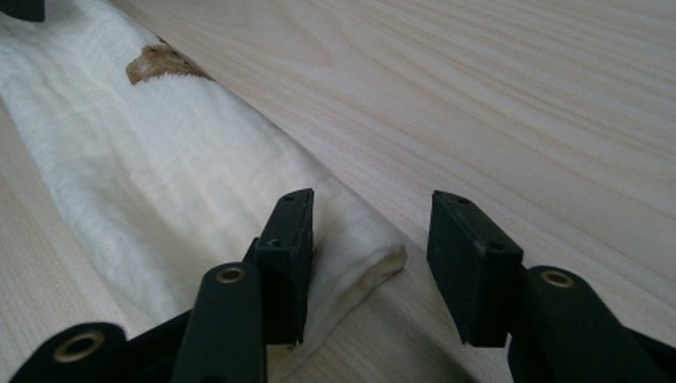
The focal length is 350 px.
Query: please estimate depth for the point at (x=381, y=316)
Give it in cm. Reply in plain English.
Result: Roughly 10.4 centimetres.
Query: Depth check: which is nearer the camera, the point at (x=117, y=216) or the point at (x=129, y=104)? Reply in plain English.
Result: The nearer one is the point at (x=117, y=216).
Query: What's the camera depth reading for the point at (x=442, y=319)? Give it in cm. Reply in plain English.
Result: That's 10.1 centimetres.
